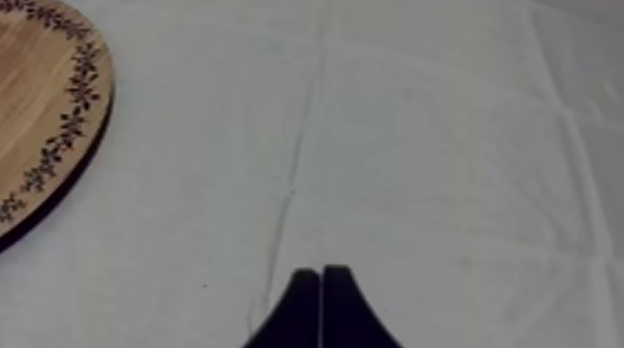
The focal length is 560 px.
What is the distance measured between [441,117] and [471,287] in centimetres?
15.3

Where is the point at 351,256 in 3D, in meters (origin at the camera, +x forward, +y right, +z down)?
(0.319, 0.023, 0.048)

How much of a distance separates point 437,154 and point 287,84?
0.402 ft

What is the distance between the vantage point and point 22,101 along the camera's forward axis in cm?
34.6

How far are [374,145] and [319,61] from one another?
0.315 feet

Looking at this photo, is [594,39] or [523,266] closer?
[523,266]

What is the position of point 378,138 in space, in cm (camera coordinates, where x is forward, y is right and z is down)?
(39.2, 4.8, -2.5)

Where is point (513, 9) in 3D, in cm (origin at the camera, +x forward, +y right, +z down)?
(57.3, 22.6, -18.6)

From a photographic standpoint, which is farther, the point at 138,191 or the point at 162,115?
the point at 162,115

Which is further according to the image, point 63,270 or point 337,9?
point 337,9

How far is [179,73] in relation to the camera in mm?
403

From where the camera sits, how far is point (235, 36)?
445 millimetres

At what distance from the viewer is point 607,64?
0.536 metres

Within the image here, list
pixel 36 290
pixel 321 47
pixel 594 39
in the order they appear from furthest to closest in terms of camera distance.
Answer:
pixel 594 39
pixel 321 47
pixel 36 290

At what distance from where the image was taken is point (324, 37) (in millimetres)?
463

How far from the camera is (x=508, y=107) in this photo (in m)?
0.448

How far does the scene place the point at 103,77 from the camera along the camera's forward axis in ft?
1.211

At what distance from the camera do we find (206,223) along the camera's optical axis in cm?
31.6

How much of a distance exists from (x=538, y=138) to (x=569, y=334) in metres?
0.179

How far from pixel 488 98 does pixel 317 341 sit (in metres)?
0.402

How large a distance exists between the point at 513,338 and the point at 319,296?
245mm

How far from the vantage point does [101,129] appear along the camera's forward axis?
13.74 inches

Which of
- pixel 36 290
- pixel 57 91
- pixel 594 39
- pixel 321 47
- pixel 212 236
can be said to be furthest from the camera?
pixel 594 39
